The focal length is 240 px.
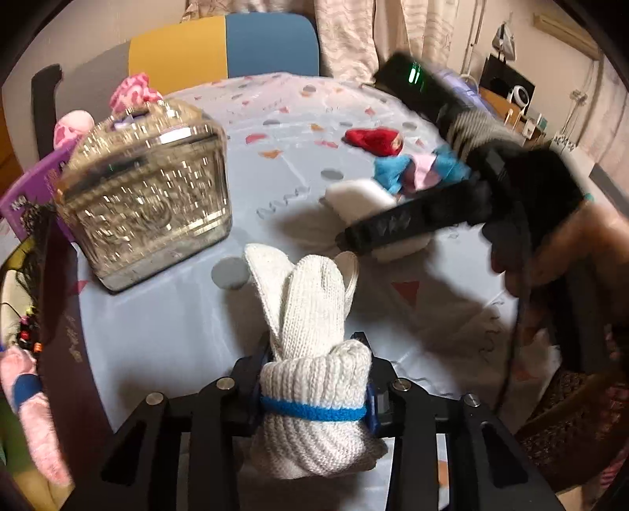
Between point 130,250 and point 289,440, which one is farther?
point 130,250

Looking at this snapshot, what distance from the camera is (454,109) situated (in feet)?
0.234

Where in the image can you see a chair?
(223, 47)

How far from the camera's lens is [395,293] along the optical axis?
16.5 centimetres

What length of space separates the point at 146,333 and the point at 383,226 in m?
0.157

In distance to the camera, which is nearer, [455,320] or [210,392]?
[210,392]

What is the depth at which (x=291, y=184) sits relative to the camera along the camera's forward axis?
244 millimetres

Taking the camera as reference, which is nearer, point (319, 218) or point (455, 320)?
point (455, 320)

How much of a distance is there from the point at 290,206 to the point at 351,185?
0.059 meters

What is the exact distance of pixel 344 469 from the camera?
0.066 metres

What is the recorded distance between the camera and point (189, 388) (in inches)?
4.40

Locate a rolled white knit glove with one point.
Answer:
(310, 353)

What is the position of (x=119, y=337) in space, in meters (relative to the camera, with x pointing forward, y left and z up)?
(0.122, 0.131, -0.042)

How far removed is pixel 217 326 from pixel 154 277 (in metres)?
0.070

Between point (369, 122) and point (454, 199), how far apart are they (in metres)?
0.421

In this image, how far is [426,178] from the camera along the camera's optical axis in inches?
9.43

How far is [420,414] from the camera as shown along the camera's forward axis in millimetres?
62

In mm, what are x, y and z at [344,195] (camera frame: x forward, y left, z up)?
(201, -28, 68)

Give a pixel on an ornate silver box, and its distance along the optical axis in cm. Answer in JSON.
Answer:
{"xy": [145, 193], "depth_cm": 11.1}

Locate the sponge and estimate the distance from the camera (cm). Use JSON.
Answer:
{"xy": [362, 200], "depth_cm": 19.3}

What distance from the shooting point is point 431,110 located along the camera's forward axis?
3.22 inches
